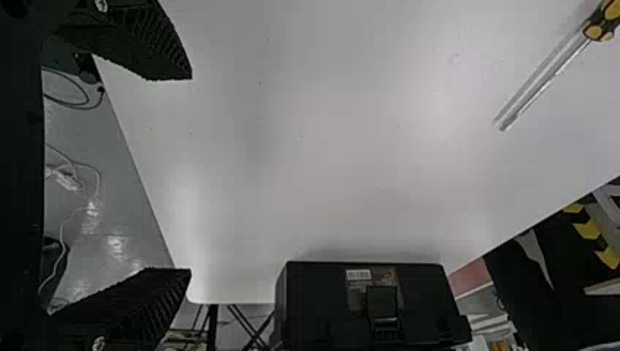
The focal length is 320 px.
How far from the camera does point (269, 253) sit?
554mm

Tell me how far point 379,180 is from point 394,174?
19mm

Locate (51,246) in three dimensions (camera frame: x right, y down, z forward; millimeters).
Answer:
(-1578, 443, 1919)

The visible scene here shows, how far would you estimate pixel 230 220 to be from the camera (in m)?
0.444

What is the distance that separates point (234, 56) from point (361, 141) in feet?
0.493

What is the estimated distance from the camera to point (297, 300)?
1.781ft

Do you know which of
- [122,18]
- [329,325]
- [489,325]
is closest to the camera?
[122,18]

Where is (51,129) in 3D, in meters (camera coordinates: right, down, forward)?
(-1.064, -0.184, 1.294)

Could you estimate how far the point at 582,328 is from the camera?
1051 millimetres

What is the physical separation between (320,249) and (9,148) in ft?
1.648

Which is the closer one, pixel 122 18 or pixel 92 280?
pixel 122 18

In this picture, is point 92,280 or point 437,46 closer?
point 437,46

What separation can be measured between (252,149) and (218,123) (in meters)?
0.047

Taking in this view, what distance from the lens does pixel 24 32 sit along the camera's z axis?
8.1 centimetres

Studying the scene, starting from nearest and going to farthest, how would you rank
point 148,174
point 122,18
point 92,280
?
1. point 122,18
2. point 148,174
3. point 92,280

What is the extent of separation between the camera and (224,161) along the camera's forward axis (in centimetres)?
33.6

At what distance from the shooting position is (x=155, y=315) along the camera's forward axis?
0.139m

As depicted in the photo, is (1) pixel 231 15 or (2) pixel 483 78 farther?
(2) pixel 483 78

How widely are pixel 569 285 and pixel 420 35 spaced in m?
1.330

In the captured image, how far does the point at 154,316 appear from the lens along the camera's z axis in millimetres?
138

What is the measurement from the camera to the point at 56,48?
65.8 cm

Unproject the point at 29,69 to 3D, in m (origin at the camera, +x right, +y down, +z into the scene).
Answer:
(-0.074, -0.028, 0.083)

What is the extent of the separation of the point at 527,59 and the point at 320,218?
0.991 ft
